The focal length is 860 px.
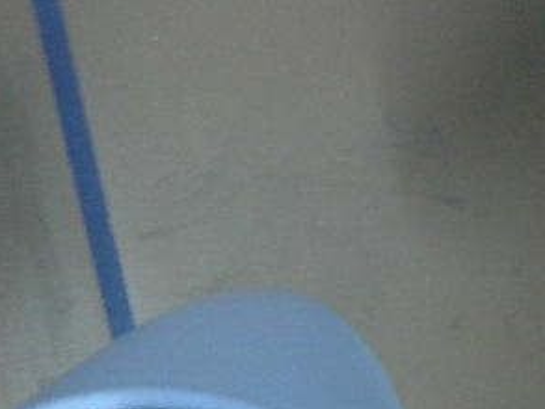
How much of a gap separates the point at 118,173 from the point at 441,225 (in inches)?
4.74

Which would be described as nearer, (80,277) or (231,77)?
(231,77)

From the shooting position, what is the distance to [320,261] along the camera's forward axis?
1.050 ft

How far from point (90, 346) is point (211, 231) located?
2.59 inches

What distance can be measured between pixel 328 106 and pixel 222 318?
145 millimetres

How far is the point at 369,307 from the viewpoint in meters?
0.321

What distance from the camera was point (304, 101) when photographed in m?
0.310

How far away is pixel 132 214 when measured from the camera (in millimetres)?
325

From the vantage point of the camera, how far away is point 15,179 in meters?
0.328

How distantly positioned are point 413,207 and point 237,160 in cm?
6.7

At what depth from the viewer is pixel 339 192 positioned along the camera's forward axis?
315mm

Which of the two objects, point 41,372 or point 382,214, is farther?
point 41,372

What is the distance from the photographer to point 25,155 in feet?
1.068

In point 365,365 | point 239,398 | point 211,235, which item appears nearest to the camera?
point 239,398

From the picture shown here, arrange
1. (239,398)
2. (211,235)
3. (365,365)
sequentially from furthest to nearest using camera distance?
(211,235) → (365,365) → (239,398)

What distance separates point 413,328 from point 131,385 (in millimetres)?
210

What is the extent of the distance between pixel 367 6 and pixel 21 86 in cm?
12.8

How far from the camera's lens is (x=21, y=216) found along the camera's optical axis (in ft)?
1.083

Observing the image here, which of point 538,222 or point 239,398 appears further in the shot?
point 538,222

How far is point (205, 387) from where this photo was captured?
0.411 feet

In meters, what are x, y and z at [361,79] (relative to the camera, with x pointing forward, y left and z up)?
(0.306, -0.032, 0.045)

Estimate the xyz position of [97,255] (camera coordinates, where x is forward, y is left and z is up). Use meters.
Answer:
(0.330, 0.065, -0.019)

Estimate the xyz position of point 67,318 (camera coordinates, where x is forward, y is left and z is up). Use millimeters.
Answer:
(336, 77, -43)
